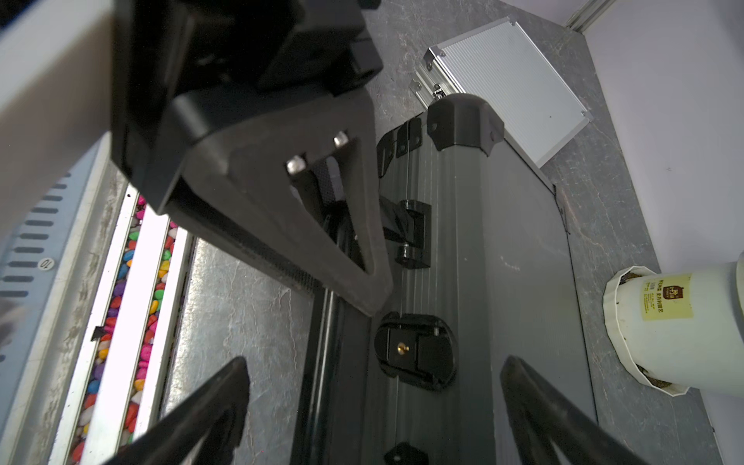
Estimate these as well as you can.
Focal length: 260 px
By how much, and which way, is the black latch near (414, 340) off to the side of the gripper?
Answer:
right: 0.019 m
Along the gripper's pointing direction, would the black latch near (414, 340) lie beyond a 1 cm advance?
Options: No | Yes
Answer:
Yes
